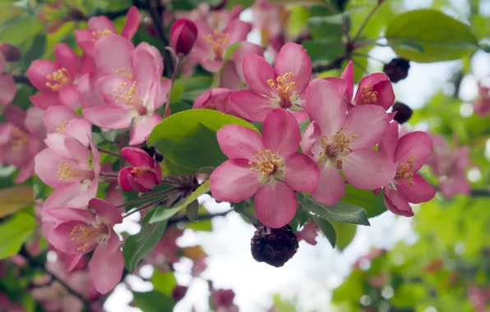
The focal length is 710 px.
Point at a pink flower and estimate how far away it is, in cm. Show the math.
Position in the image: (344, 143)
Edge pixels: (322, 79), (362, 189)
Size in pixels = sqrt((362 - 322)^2 + (189 - 79)^2) = 117 px
Actual size ≈ 4.1 cm
Distance from the camera = focal length * actual size / size in pixels = 710 * 4.1 / 117 = 24.9 cm
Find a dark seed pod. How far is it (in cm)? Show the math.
Position in the image: (274, 245)
Edge pixels: (251, 246), (298, 244)
Size in pixels = sqrt((298 - 251)^2 + (246 - 244)^2) = 47 px
Actual size ≈ 1.7 cm
Distance from the camera = focal length * actual size / size in pixels = 710 * 1.7 / 47 = 25.7 cm
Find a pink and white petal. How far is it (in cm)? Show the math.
Position in the image: (325, 106)
Edge pixels: (316, 79), (335, 133)
Size in pixels = sqrt((335 - 316)^2 + (133 - 79)^2) = 57 px
Actual size ≈ 2.0 cm
Distance from the camera = focal length * actual size / size in pixels = 710 * 2.0 / 57 = 24.9 cm
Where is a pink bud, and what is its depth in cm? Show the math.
Position in the image: (182, 35)
Edge pixels: (181, 53), (184, 18)
Size in pixels = sqrt((184 - 181)^2 + (53 - 18)^2) = 35 px
Actual size ≈ 1.5 cm
Distance from the camera = focal length * actual size / size in pixels = 710 * 1.5 / 35 = 30.4 cm
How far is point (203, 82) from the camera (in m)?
0.333
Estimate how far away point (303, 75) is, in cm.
26.5
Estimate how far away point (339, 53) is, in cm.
37.0
